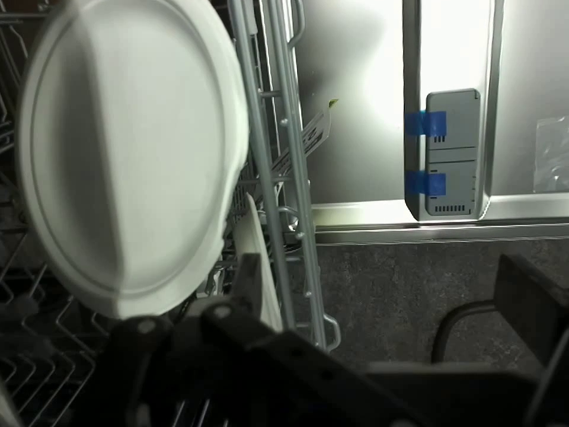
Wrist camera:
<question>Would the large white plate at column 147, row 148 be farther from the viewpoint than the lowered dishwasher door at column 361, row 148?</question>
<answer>Nope.</answer>
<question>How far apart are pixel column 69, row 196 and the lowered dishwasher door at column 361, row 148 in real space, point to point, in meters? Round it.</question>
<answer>It's about 0.54m.</answer>
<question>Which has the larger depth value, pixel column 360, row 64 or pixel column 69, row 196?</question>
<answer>Pixel column 360, row 64, by depth.</answer>
